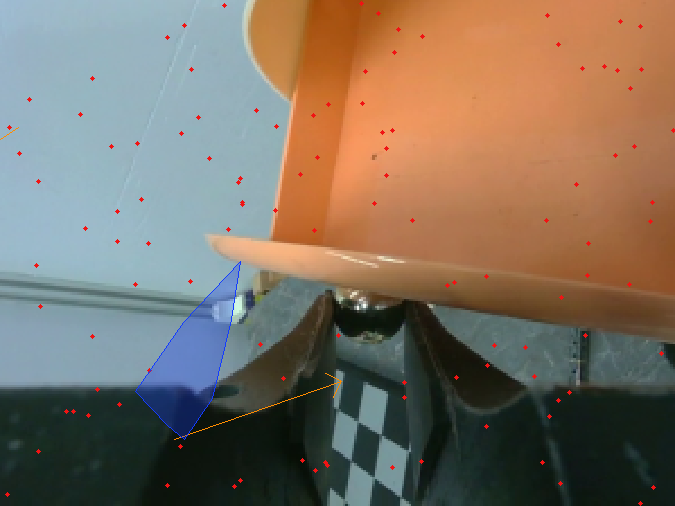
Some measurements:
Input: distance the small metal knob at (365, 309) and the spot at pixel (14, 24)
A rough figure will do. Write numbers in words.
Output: thirty-nine centimetres
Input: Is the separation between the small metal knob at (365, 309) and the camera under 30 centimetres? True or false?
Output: true
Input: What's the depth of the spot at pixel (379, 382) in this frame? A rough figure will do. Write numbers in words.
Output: forty centimetres
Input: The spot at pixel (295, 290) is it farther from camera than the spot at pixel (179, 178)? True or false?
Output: true
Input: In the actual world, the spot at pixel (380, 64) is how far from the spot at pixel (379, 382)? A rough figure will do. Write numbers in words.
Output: twenty-eight centimetres
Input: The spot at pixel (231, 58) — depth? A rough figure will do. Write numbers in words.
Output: thirty-nine centimetres
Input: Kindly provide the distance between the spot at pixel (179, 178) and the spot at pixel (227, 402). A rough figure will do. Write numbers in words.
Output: fifty centimetres
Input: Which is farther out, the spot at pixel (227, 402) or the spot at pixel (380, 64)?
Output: the spot at pixel (380, 64)
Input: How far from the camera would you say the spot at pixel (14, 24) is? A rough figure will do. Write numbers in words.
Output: thirty-six centimetres
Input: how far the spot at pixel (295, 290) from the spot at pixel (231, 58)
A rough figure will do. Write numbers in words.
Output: thirty-four centimetres
